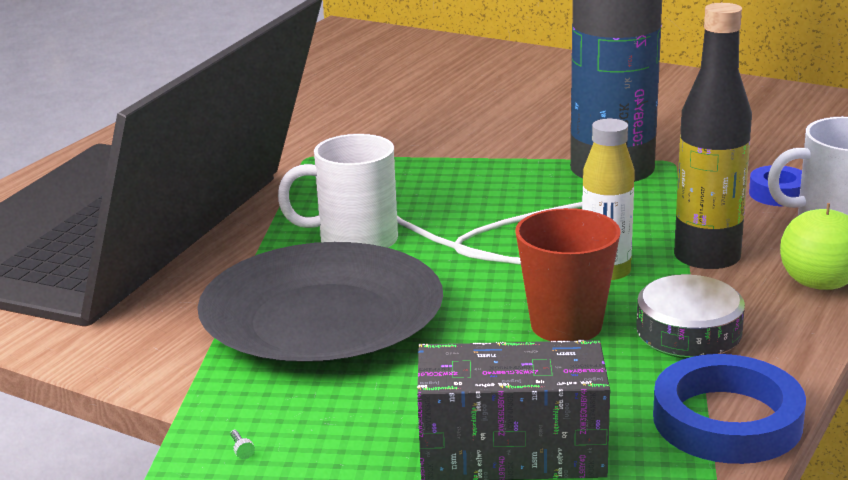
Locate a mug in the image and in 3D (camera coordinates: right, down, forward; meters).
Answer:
[350,190], at (-0.067, -0.045, 1.224)

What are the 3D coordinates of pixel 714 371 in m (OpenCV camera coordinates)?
(0.219, 0.099, 1.018)

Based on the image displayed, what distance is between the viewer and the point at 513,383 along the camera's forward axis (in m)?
0.913

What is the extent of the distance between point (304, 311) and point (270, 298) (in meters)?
0.040

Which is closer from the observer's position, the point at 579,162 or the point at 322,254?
the point at 322,254

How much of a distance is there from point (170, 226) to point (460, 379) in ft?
1.328

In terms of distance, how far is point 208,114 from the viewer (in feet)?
3.868

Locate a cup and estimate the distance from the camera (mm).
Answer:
(567, 277), 1060 mm

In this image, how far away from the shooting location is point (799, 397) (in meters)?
0.973

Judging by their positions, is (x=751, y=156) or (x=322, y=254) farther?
(x=751, y=156)

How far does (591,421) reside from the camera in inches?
35.98

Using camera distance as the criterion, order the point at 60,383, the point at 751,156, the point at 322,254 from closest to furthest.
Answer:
the point at 60,383 < the point at 322,254 < the point at 751,156

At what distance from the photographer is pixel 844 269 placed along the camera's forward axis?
1130 mm

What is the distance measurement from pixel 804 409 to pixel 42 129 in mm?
2951

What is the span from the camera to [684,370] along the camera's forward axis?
1.011 meters

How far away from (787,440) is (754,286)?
249mm

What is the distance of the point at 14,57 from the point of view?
414.1cm

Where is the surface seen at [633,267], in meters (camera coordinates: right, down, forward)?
(0.188, 0.025, 1.212)

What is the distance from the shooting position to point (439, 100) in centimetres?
161.2
